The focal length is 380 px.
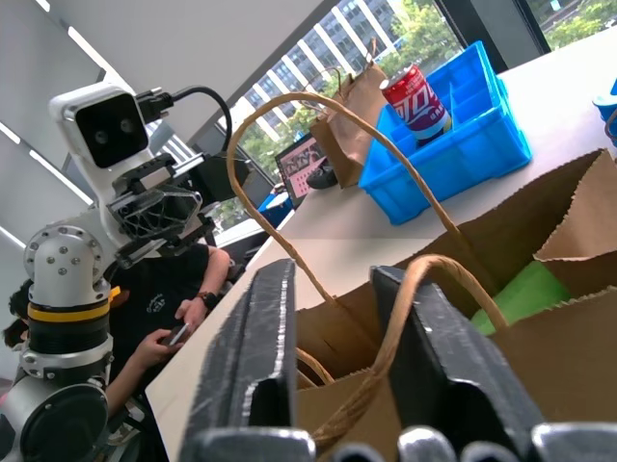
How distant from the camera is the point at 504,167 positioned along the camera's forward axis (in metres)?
0.427

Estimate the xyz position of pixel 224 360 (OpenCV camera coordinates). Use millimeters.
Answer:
(-13, 21, 62)

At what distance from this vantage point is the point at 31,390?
0.291 meters

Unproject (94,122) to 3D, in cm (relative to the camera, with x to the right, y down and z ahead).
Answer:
(-12.8, -6.7, 23.3)

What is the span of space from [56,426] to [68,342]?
2.54 inches

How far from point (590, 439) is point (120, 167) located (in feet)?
0.864

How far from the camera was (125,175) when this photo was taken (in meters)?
0.246

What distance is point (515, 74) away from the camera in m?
0.587

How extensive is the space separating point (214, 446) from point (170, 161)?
0.228 metres

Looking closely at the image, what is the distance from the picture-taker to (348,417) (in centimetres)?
7.4

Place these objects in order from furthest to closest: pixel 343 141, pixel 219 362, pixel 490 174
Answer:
pixel 343 141
pixel 490 174
pixel 219 362

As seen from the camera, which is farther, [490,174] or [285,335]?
[490,174]

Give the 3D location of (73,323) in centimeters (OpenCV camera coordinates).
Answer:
(-18.0, 7.3, 29.6)

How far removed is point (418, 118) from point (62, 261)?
0.418m

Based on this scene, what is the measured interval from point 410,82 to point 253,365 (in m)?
0.467

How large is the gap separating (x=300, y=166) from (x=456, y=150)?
1.683ft

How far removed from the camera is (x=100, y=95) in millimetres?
235

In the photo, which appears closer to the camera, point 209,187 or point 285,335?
point 285,335

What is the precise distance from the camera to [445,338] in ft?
0.220

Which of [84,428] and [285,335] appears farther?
[84,428]

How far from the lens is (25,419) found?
0.279 m

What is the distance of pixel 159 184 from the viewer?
241 mm

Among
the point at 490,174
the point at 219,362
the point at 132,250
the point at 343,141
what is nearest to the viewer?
the point at 219,362
